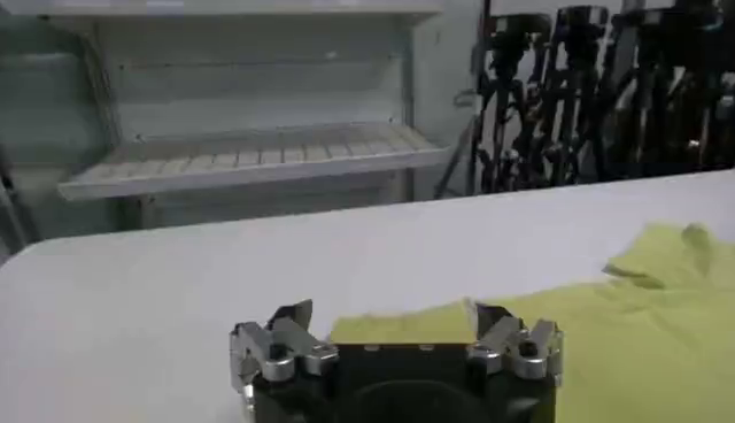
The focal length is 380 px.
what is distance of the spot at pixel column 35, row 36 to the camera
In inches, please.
32.6 in
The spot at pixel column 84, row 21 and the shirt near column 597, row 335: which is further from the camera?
the spot at pixel column 84, row 21
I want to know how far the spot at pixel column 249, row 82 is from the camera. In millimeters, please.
1151 mm
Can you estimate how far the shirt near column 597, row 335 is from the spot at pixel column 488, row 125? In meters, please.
1.004 m
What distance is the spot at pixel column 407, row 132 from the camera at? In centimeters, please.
118.1 cm
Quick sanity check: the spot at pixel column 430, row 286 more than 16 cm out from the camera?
yep
